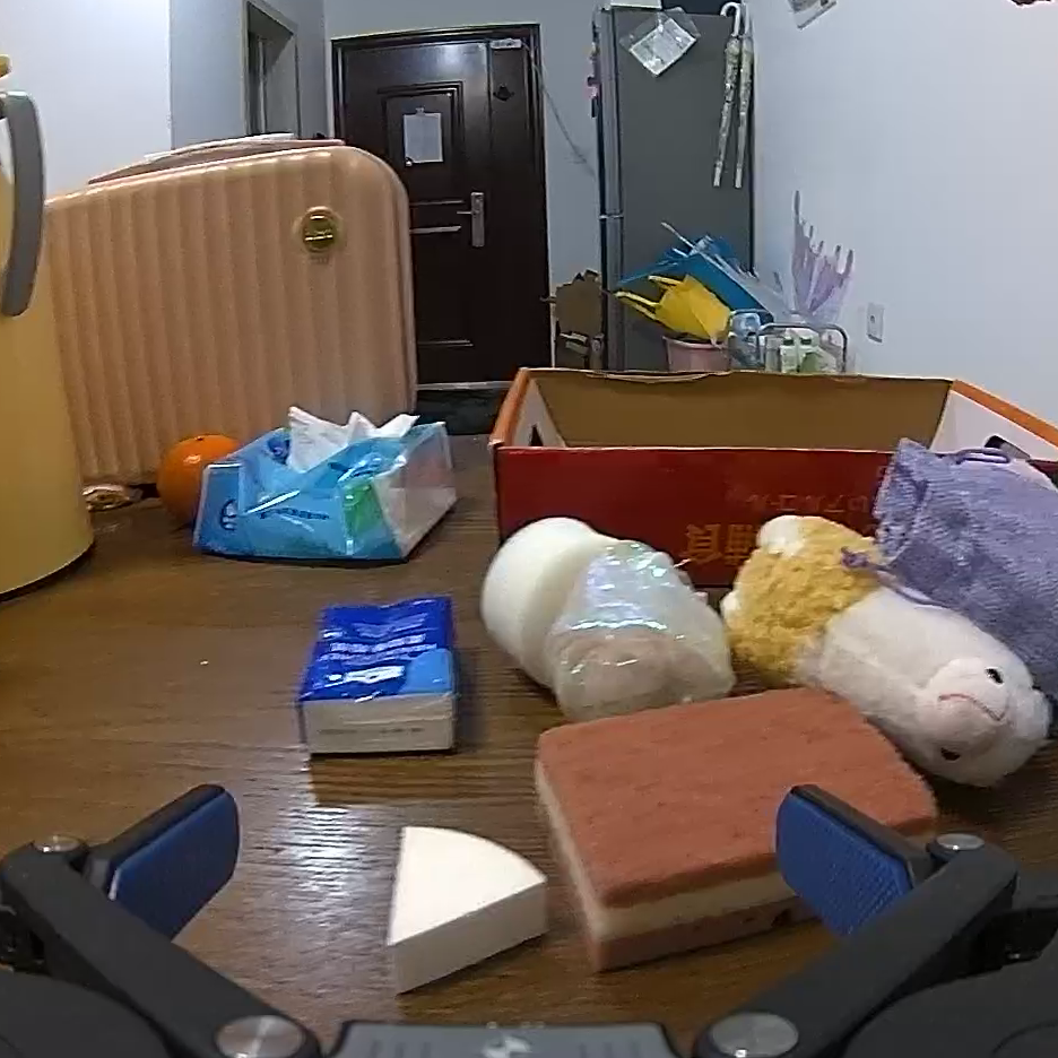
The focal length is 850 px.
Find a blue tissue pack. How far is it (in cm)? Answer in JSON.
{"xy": [379, 685], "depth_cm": 28.1}
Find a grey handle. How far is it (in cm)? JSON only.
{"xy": [8, 109], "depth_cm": 32.7}
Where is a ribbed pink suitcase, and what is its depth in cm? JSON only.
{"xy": [228, 286], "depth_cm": 52.4}
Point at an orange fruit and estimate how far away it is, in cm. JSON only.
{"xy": [178, 480], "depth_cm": 50.3}
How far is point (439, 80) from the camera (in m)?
4.104
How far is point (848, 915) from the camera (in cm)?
11.1
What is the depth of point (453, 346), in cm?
474.3
